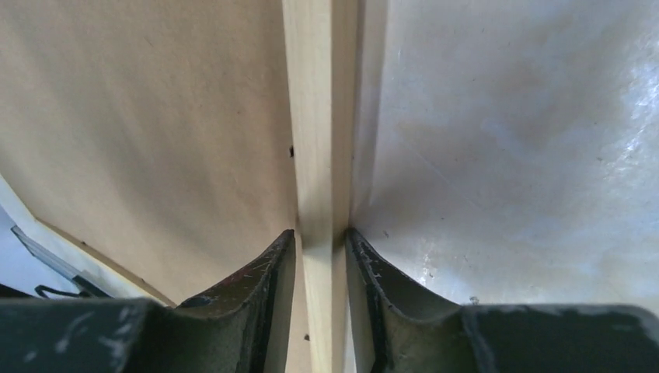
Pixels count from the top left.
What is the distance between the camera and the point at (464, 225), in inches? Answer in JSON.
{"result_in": 4.6}
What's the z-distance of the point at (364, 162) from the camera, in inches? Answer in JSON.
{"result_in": 4.9}
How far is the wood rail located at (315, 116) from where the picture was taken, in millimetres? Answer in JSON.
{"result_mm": 110}
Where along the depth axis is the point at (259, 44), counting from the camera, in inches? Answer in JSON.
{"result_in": 4.6}
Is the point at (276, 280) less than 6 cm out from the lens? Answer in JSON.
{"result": false}
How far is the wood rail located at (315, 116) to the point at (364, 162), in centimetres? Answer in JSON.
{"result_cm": 2.6}
